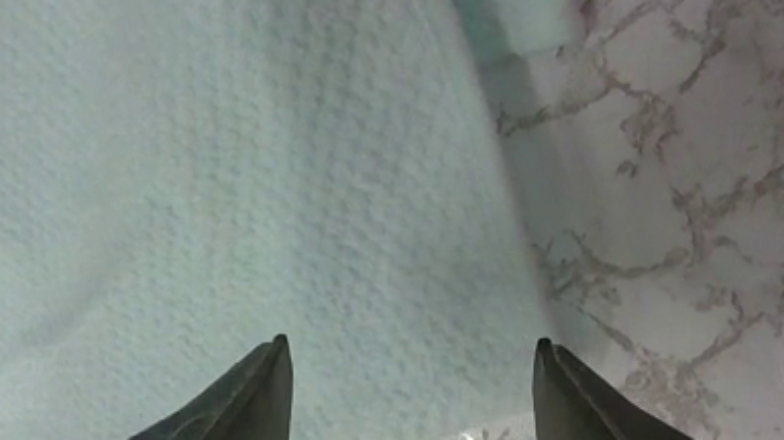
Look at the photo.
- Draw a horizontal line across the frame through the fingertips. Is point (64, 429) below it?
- Yes.
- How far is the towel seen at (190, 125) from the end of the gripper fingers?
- Right now, the towel seen at (190, 125) is 74 mm from the gripper tips.
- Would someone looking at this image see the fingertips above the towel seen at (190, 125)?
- No.
